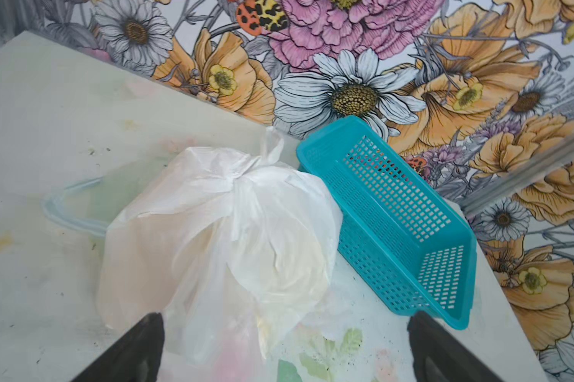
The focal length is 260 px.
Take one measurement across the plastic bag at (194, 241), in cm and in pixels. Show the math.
Physical size ≈ 23.2 cm
Endpoints: (146, 189), (283, 335)
Apparent size = √((283 - 146)² + (335 - 189)²) = 200 px
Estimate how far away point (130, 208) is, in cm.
25.8
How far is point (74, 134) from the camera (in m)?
0.372
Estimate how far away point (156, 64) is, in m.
0.517
